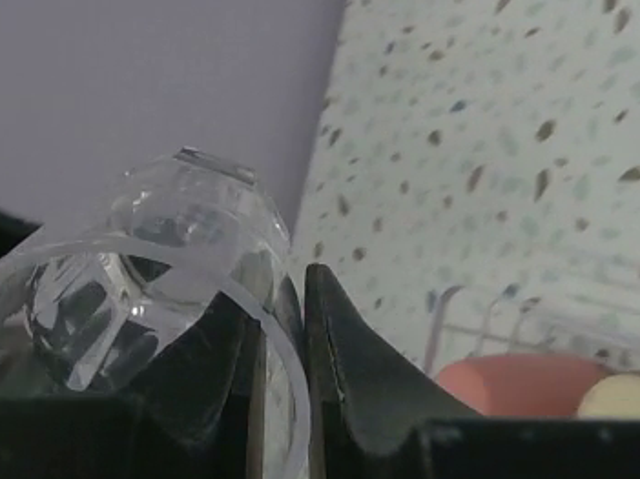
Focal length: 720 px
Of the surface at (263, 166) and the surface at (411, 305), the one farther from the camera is the surface at (263, 166).
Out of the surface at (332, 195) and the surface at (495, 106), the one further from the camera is the surface at (332, 195).
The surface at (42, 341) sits 14 centimeters from the camera.
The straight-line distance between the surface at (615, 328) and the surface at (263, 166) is 48 centimeters.
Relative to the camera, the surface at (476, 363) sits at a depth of 44 centimeters.
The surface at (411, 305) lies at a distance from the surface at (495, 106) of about 20 centimeters.
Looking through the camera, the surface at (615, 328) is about 51 centimeters away.
